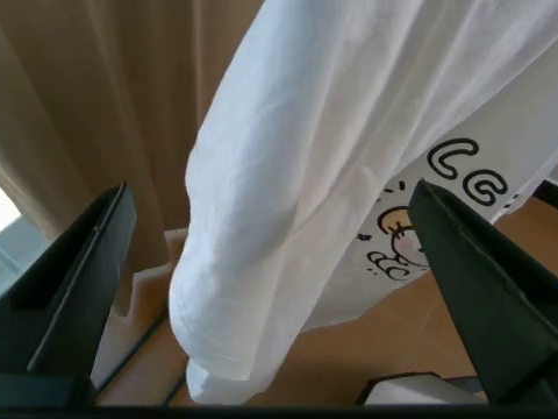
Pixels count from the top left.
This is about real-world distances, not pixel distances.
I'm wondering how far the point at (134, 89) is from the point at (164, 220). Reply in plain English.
The distance is about 52.8 cm.
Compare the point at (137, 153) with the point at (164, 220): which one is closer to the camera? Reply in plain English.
It's the point at (137, 153).
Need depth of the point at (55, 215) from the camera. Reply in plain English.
Somewhere near 64.7 cm.
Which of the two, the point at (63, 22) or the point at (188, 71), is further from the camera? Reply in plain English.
The point at (188, 71), it's more distant.
